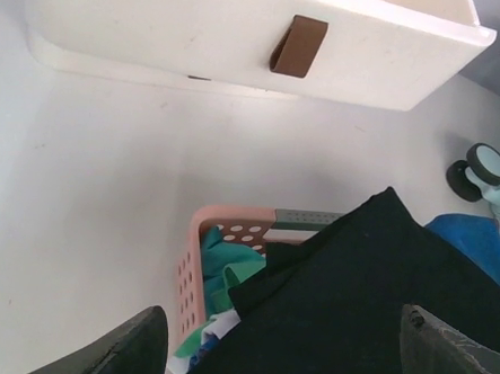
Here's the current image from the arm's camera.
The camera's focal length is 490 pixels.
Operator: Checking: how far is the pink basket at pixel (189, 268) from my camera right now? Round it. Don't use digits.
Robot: Thirty-four centimetres.
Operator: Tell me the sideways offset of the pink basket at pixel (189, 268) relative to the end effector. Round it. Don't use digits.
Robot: Left by seven centimetres.
